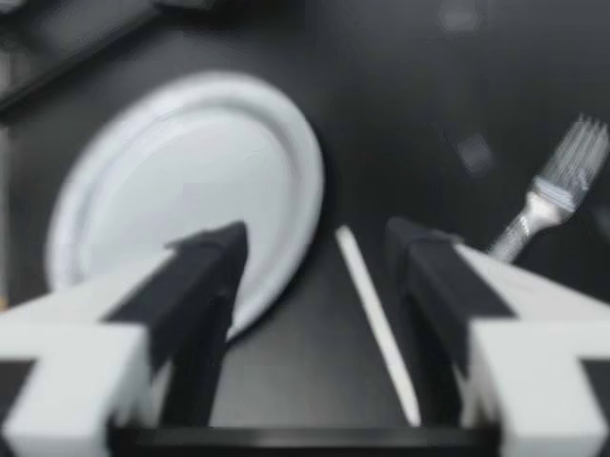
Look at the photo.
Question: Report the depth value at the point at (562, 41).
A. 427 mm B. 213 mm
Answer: A

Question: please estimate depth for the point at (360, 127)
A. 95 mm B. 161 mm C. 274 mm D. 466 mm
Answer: D

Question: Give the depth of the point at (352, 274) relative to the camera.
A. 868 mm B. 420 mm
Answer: B

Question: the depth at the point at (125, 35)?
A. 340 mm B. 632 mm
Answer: B

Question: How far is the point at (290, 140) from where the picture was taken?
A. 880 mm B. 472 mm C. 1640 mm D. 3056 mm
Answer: B

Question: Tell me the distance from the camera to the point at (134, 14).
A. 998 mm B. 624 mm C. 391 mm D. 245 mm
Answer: B

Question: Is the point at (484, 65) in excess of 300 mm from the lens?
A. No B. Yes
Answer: B

